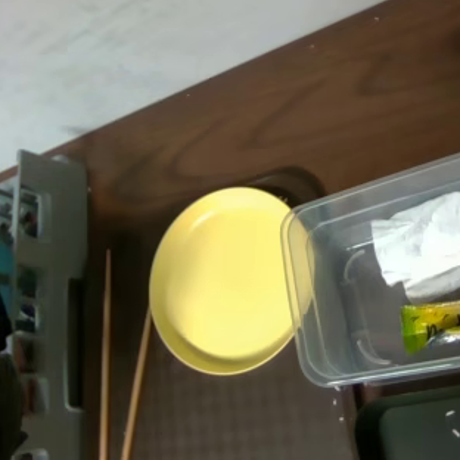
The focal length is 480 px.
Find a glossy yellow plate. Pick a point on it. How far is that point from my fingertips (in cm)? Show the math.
Where the fingertips would meet: at (251, 399), depth: about 9.5 cm
Glossy yellow plate: at (218, 300), depth: about 49.2 cm
Ahead = object depth - fingertip depth = 49.2 - 9.5 = 39.7 cm
Right of the fingertips: about -3.4 cm
Down from the fingertips: about 4.3 cm
Total distance = sqrt(ahead^2 + right^2 + down^2) = sqrt(39.7^2 + (-3.4)^2 + 4.3^2) = 40.1 cm
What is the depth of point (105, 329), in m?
0.546
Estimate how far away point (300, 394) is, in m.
0.427
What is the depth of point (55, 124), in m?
0.637
